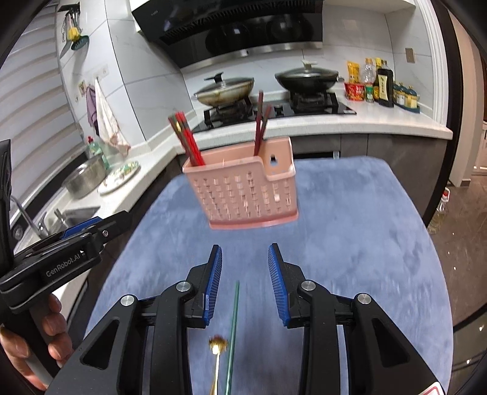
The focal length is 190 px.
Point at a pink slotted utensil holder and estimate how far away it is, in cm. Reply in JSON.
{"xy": [247, 194], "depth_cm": 32.3}
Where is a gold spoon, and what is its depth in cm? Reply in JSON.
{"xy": [218, 343], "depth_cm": 20.4}
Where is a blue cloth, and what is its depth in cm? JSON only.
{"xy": [350, 243], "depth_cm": 28.6}
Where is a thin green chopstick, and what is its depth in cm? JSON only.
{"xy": [233, 328], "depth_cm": 22.8}
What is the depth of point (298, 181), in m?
0.447
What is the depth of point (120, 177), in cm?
61.7
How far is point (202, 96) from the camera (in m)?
0.773
